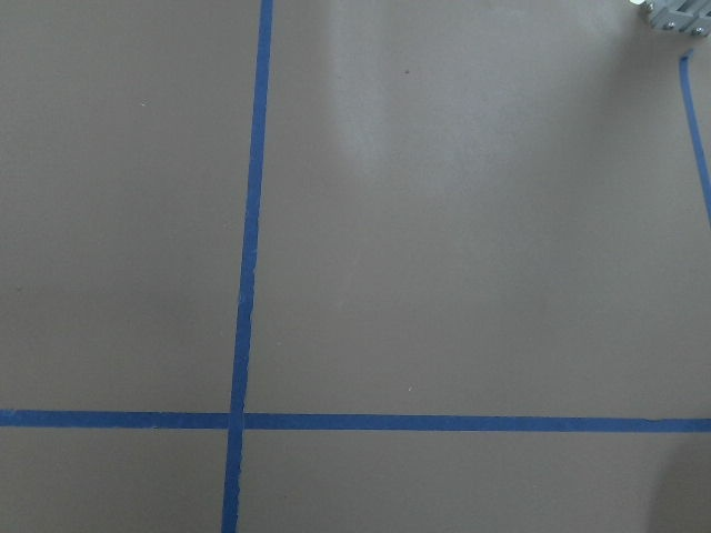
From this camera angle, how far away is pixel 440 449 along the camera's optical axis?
0.35m

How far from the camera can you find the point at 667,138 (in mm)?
458

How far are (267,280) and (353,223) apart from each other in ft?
0.25

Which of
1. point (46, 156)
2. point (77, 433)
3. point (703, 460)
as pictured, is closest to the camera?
point (77, 433)

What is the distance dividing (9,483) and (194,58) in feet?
1.02

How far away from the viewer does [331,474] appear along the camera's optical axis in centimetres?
32.9

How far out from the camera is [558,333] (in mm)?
387

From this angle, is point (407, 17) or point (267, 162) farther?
point (407, 17)

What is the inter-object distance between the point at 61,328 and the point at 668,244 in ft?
1.51

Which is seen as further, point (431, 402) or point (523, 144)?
point (523, 144)

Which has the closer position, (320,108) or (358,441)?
(358,441)

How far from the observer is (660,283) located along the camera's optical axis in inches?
16.35

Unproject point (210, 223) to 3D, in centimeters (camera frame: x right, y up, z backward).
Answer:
(-10.1, 3.2, -36.0)

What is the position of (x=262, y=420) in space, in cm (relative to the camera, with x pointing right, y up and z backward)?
(-6.0, -9.7, -33.1)

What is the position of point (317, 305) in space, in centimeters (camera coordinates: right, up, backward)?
(-2.7, -2.5, -35.9)

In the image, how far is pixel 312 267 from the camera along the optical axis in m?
0.37

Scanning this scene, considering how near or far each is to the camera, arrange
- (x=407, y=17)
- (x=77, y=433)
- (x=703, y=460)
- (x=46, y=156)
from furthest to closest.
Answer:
1. (x=407, y=17)
2. (x=703, y=460)
3. (x=46, y=156)
4. (x=77, y=433)

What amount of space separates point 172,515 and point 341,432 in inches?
4.40

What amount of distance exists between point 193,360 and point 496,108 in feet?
1.02

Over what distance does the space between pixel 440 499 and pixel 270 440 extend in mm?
117

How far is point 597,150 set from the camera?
1.443 feet

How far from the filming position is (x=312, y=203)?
37.9cm

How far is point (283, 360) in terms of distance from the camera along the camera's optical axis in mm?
344
